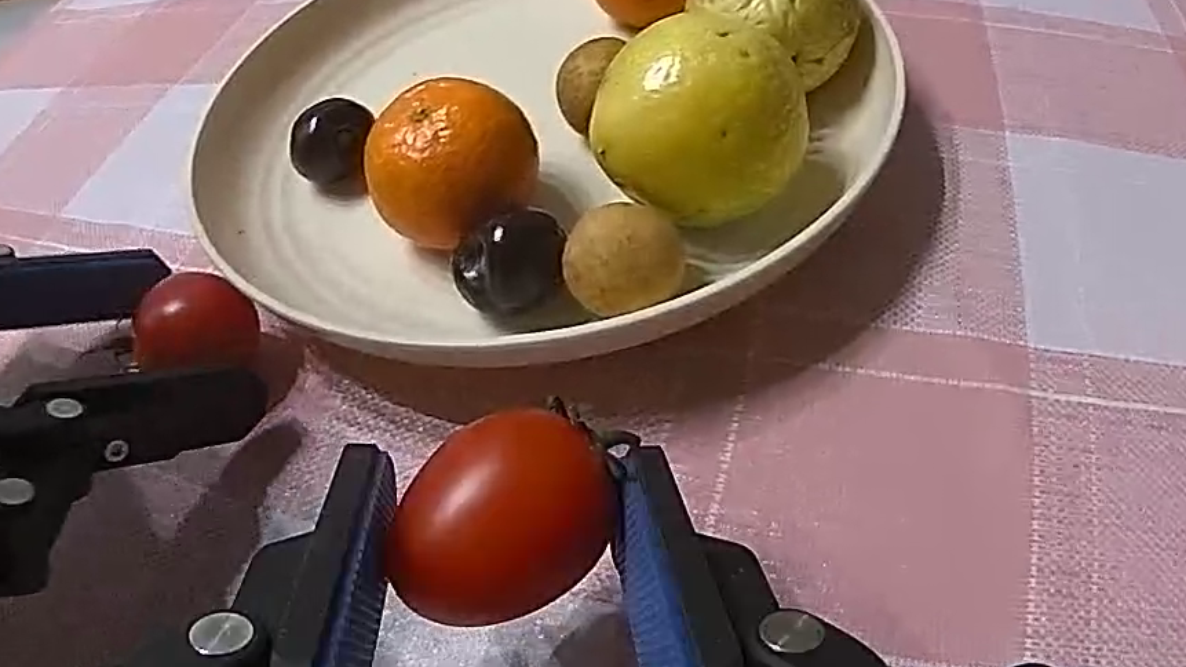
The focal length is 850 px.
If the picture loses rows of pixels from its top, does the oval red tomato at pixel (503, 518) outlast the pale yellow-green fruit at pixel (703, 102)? yes
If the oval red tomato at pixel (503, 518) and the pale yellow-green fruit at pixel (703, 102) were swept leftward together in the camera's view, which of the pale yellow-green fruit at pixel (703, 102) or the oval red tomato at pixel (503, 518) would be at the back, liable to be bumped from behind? the pale yellow-green fruit
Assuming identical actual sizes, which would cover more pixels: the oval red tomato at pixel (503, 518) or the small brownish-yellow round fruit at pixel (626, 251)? the oval red tomato
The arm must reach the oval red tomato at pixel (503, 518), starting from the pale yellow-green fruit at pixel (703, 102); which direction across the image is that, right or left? left
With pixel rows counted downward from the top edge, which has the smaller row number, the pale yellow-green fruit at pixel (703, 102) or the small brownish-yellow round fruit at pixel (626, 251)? the pale yellow-green fruit
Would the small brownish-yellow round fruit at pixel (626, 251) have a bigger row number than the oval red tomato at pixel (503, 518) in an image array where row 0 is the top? no
